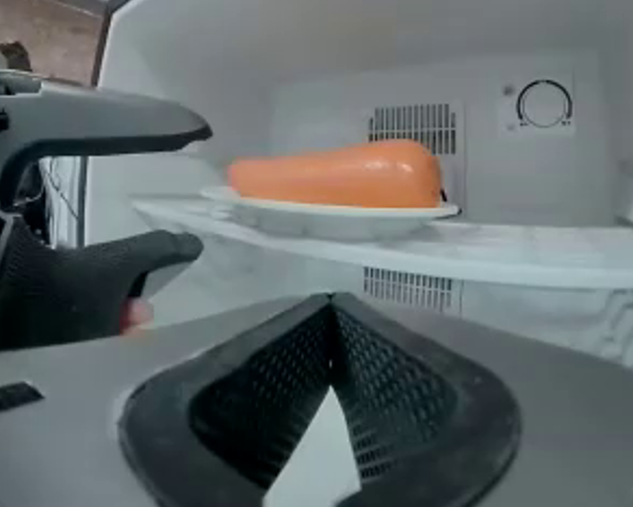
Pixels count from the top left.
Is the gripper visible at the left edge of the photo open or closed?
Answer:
Open
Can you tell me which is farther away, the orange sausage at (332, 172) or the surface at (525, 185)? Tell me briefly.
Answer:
That's the surface at (525, 185).
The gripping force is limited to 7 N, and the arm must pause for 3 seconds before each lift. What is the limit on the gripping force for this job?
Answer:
The gripping force is limited to 7 N.
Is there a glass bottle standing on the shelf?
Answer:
No
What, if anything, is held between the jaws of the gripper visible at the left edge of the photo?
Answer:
Nothing
